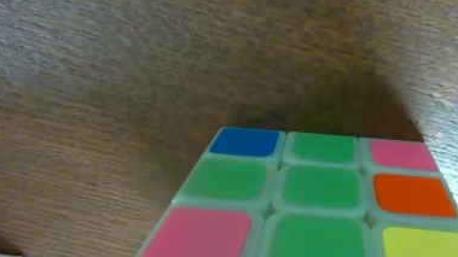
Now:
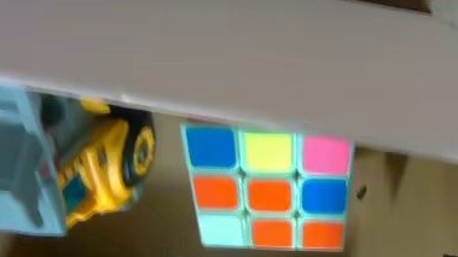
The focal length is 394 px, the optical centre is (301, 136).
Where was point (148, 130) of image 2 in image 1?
out of view
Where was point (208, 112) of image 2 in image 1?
moved
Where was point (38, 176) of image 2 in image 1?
out of view
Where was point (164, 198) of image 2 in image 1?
out of view
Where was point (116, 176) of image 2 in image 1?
out of view
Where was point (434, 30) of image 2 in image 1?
out of view
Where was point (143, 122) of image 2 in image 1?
out of view
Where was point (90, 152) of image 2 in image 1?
out of view
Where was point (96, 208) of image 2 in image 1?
out of view
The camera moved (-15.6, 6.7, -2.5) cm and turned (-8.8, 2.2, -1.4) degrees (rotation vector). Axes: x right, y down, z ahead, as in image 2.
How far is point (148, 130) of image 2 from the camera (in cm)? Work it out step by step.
Same point in image 1: out of view, so can't triangulate
Depth ≈ 17.9 cm
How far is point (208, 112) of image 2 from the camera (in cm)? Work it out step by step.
Same point in image 1: it moved, so can't triangulate
Depth ≈ 7.0 cm
